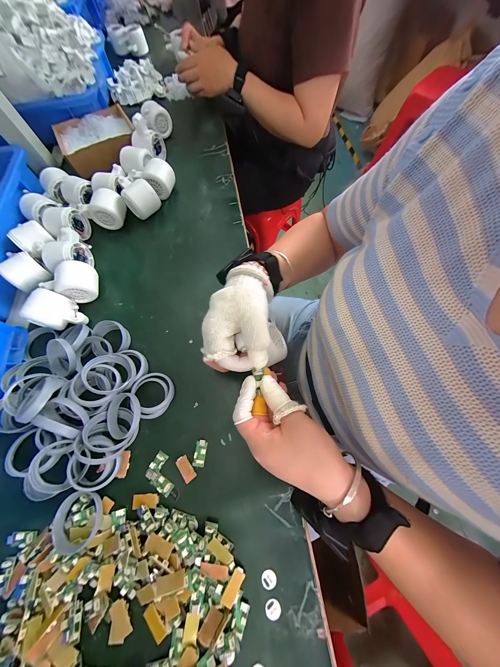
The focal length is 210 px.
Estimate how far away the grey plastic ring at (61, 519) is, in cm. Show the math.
Edge pixels: (93, 492), (61, 554)
Actual size ≈ 8.5 cm
Size in the image = sqrt((93 - 61)^2 + (554 - 492)^2) = 70 px
Depth = focal length * actual size / size in the image = 210 * 8.5 / 70 = 25.5 cm
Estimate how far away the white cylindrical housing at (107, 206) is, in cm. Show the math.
Edge pixels: (108, 188), (108, 230)
Actual size ≈ 8.2 cm
Size in the image = 230 - 188 = 42 px
Depth = focal length * actual size / size in the image = 210 * 8.2 / 42 = 41.0 cm
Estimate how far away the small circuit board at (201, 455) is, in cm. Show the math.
Edge pixels: (202, 439), (197, 468)
Actual size ≈ 4.0 cm
Size in the image = sqrt((202 - 197)^2 + (468 - 439)^2) = 29 px
Depth = focal length * actual size / size in the image = 210 * 4.0 / 29 = 29.0 cm
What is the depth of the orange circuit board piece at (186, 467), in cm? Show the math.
Edge pixels: (179, 457), (192, 480)
Actual size ≈ 3.6 cm
Size in the image = sqrt((192 - 179)^2 + (480 - 457)^2) = 26 px
Depth = focal length * actual size / size in the image = 210 * 3.6 / 26 = 29.1 cm
